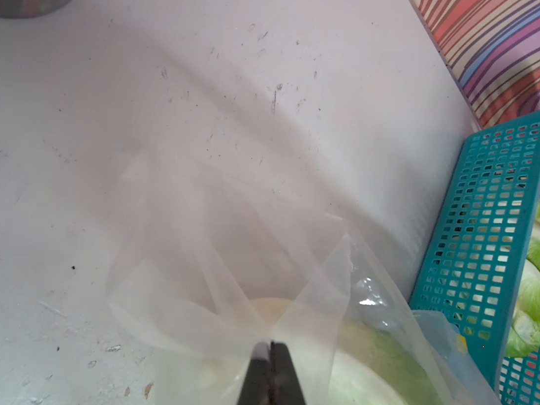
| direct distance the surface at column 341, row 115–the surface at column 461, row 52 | 10.8 inches. |
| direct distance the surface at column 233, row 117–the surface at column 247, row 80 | 1.1 inches. |
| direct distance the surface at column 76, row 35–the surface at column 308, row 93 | 6.7 inches. |
